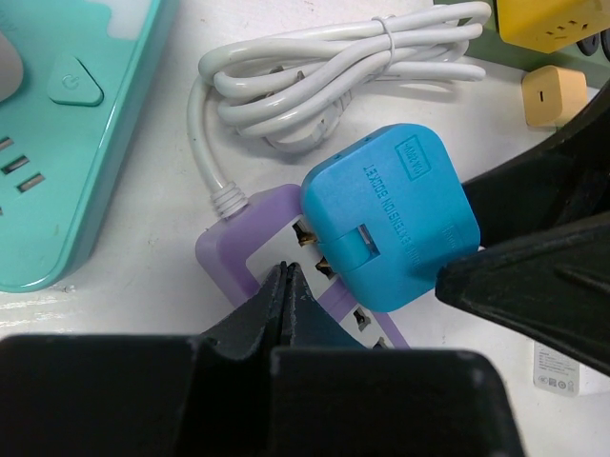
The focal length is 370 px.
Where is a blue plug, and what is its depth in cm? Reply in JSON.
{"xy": [391, 219], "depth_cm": 14.1}
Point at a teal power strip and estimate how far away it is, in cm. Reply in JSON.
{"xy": [57, 143], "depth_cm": 11.0}
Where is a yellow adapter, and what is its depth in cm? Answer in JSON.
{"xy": [553, 23], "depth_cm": 21.3}
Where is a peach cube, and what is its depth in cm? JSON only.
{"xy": [553, 95], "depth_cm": 27.5}
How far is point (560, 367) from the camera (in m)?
0.27
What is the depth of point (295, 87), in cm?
15.5
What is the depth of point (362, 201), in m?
0.14
